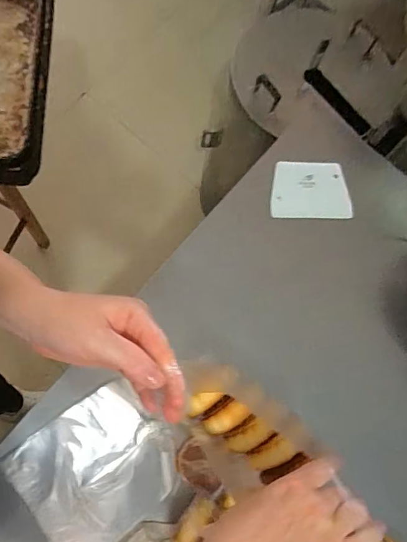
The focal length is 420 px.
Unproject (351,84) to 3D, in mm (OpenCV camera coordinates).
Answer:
(363, -449, 1255)

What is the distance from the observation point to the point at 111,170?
179.9 centimetres

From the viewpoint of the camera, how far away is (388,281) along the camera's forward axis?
2.572 feet

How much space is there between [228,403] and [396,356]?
1.553ft

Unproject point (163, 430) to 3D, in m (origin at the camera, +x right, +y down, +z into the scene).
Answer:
(-0.056, 0.223, 0.556)

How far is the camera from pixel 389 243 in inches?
30.18

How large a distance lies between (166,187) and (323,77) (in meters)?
0.775

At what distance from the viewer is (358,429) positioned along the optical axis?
784 millimetres

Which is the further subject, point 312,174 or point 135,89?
point 135,89

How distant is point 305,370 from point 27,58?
74.9 centimetres

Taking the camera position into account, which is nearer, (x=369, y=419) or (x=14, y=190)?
(x=369, y=419)

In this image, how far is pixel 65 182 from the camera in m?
1.799

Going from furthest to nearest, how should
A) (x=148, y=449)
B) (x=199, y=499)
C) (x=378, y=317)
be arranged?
(x=378, y=317), (x=148, y=449), (x=199, y=499)

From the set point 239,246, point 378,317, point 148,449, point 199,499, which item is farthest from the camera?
point 378,317

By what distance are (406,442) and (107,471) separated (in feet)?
1.802

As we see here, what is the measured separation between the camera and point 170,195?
1830 mm

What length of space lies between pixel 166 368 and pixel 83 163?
162.8cm

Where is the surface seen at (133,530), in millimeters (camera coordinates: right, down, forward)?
(-88, 332, 482)

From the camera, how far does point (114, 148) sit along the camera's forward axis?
5.845 ft

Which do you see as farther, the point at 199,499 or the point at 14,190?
the point at 14,190

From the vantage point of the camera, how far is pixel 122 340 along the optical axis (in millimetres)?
290

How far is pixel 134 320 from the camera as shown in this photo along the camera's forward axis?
308 mm

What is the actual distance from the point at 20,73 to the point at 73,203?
107.9 cm
